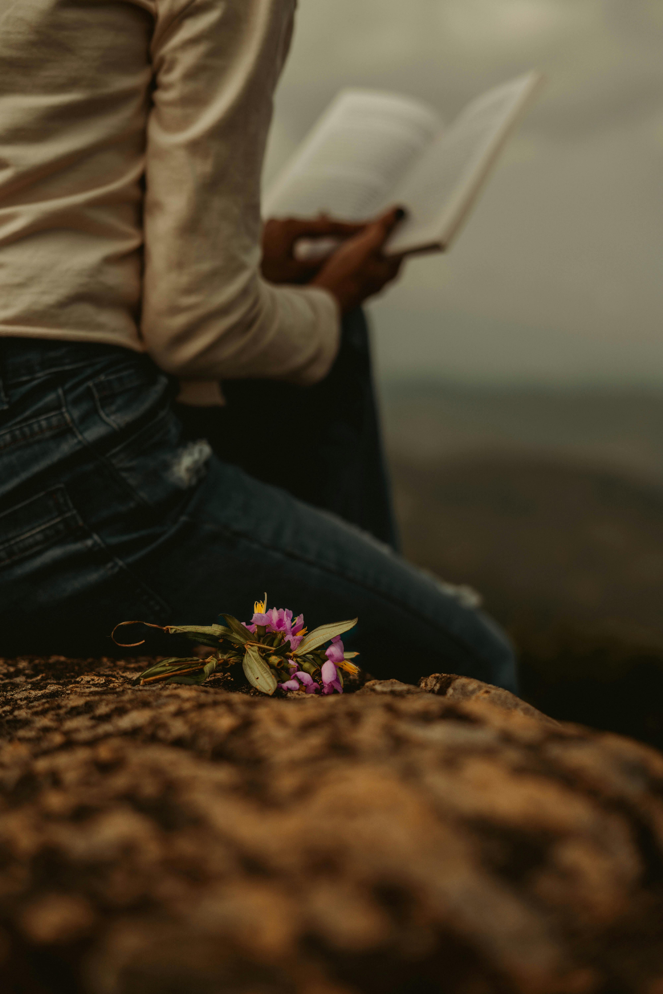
From the camera, how far is the open book located at (400, 162)? Round it.

about 0.66 m

